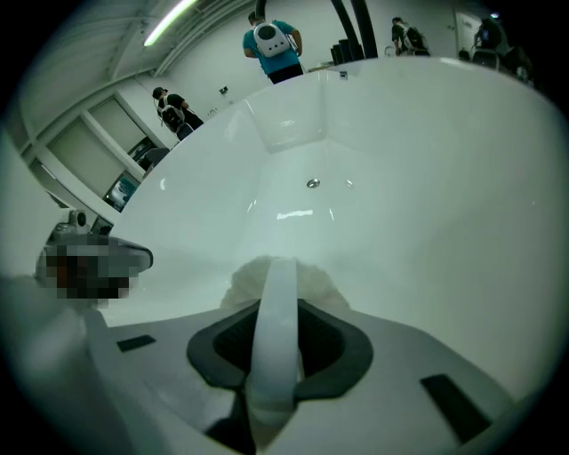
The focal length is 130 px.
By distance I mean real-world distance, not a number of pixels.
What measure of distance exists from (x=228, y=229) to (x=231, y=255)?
0.12 metres

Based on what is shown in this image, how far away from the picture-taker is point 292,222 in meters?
0.56

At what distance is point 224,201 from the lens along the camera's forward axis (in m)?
0.61

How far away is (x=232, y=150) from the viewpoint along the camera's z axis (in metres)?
0.69

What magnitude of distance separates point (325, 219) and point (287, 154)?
2.086 ft

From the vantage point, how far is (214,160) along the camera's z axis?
1.906 feet

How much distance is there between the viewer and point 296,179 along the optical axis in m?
0.69

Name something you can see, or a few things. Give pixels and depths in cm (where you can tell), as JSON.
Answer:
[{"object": "drain", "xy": [311, 182], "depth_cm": 64.2}, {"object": "fluffy scrubber", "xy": [317, 286]}, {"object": "bathtub", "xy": [428, 177]}]

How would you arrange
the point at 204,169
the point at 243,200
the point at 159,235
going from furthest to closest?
the point at 243,200, the point at 204,169, the point at 159,235

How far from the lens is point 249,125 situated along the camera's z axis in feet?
2.70

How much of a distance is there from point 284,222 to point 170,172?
1.641 feet

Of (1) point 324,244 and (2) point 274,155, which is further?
(2) point 274,155

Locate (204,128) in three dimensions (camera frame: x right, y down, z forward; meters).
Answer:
(-0.404, -0.527, 0.515)

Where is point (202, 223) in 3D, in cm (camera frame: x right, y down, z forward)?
(-34.2, -4.0, 50.1)

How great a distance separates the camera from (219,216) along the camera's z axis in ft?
1.88

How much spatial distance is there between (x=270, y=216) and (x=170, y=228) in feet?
1.36

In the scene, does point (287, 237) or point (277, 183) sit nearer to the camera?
point (287, 237)

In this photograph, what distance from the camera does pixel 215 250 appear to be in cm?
53.0
